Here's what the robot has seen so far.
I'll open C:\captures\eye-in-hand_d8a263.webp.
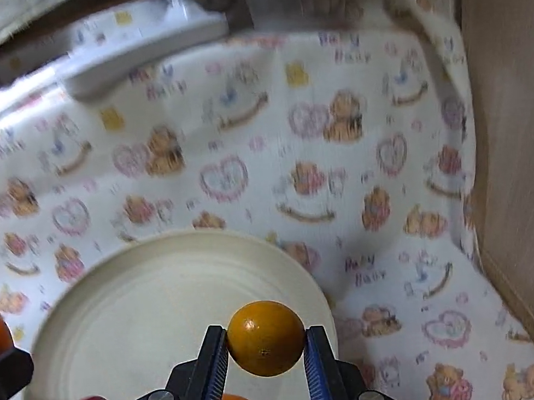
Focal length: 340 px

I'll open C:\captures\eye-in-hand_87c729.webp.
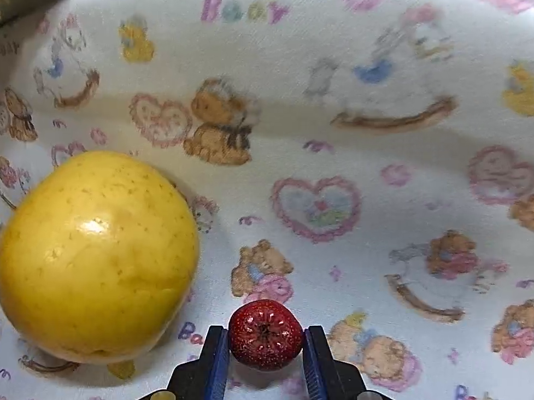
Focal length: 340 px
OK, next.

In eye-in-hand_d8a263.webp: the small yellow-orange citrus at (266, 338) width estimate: 3 centimetres
